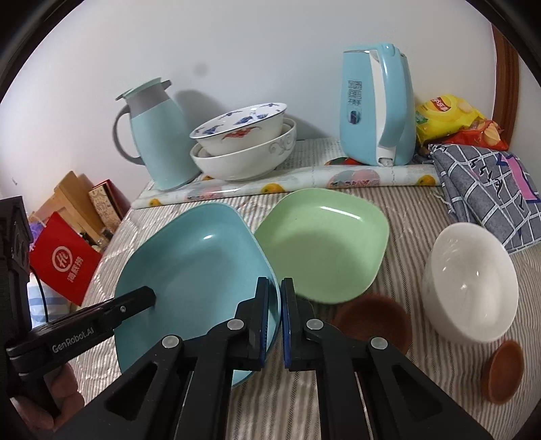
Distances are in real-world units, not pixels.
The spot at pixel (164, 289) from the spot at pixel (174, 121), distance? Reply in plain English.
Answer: The segment joining the spot at pixel (164, 289) and the spot at pixel (174, 121) has a length of 33.2 cm.
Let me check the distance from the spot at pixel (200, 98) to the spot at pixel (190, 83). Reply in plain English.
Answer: Going straight from the spot at pixel (200, 98) to the spot at pixel (190, 83) covers 4.8 cm.
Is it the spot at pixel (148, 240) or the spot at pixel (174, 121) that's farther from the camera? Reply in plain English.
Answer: Of the pair the spot at pixel (148, 240) and the spot at pixel (174, 121), the one farther out is the spot at pixel (174, 121).
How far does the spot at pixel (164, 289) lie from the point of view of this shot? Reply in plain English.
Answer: Along the camera's viewing axis, the spot at pixel (164, 289) is 16.5 cm out.
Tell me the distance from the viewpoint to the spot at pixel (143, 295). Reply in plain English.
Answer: The spot at pixel (143, 295) sits 14.4 cm from the camera.
